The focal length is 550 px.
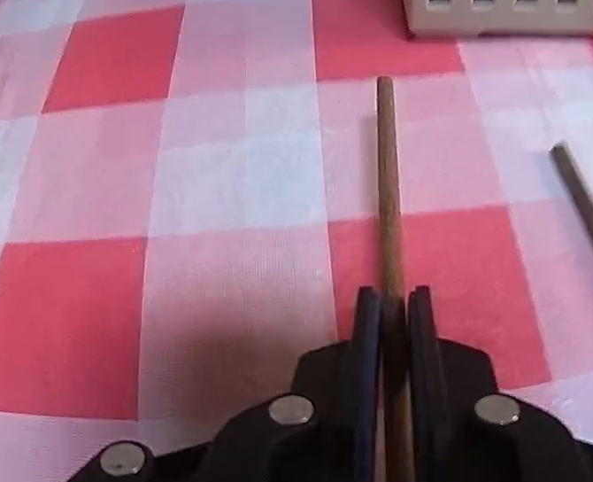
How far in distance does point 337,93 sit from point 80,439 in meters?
0.141

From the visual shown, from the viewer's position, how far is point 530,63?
18.7 cm

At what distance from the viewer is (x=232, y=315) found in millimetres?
153

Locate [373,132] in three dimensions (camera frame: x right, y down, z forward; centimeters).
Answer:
(2.5, -3.6, 17.8)

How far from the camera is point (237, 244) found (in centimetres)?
16.3

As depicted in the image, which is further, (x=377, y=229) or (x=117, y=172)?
(x=117, y=172)

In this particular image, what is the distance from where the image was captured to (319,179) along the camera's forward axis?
0.563 ft

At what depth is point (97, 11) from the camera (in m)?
0.229

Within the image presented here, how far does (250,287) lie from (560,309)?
3.49 inches

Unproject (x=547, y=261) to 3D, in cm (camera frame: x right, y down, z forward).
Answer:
(7.3, 0.7, 14.9)

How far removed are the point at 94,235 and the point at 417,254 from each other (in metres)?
0.102

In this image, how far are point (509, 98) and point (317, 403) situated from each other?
0.142 m

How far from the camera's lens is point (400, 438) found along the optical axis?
0.124 metres

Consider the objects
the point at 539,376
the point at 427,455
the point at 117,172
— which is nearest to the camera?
the point at 427,455

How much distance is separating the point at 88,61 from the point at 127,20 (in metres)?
0.027

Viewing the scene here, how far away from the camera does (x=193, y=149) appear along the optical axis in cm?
18.3

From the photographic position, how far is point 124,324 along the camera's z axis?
154 millimetres

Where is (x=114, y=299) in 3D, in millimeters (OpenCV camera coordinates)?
(-55, 18, 159)

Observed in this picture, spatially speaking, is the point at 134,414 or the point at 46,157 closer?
the point at 134,414

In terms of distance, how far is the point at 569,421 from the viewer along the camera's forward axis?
0.126m

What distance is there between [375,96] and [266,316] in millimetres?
87

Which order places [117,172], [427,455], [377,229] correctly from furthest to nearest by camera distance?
[117,172]
[377,229]
[427,455]

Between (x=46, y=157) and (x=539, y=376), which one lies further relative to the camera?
(x=46, y=157)
